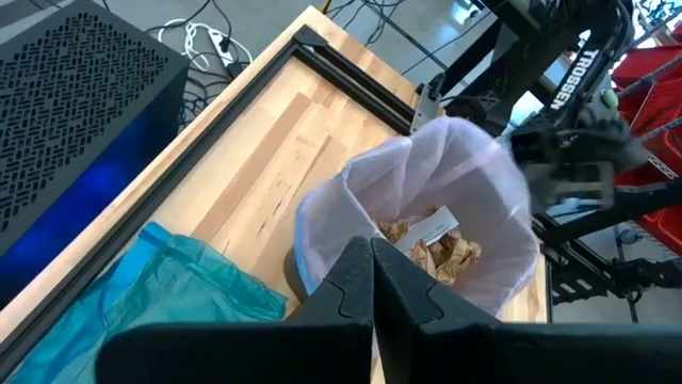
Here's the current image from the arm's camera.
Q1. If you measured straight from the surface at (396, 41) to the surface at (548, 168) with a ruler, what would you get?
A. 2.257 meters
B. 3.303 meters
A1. A. 2.257 meters

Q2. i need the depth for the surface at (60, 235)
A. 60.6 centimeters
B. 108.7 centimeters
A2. A. 60.6 centimeters

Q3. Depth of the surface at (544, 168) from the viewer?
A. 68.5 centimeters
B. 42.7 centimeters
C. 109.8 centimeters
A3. B. 42.7 centimeters

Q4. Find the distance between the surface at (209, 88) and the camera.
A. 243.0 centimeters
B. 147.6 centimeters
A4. B. 147.6 centimeters

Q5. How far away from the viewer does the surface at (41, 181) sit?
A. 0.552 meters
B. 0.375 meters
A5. A. 0.552 meters

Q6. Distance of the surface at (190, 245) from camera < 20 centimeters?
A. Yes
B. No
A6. B. No

